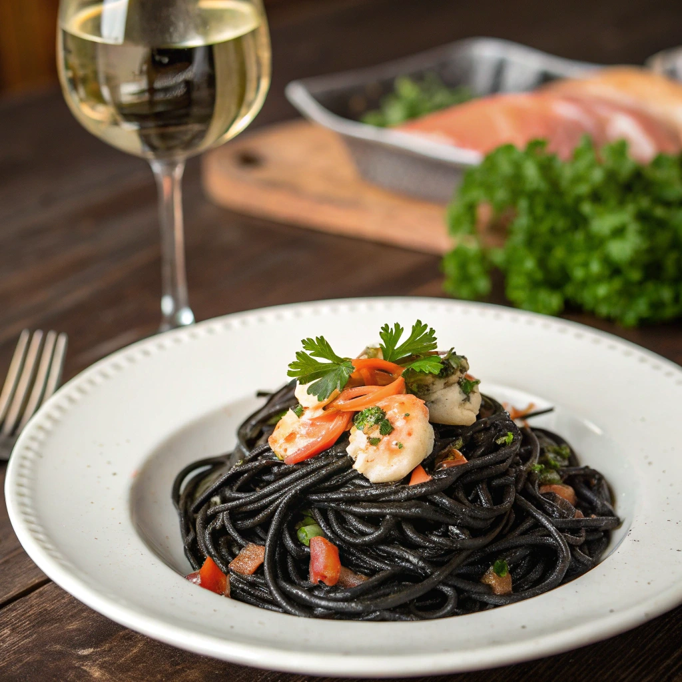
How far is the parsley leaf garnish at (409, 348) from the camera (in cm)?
70.6
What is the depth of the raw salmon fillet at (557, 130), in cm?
101.8
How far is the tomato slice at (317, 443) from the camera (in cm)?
70.0
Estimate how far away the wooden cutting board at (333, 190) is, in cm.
100.5
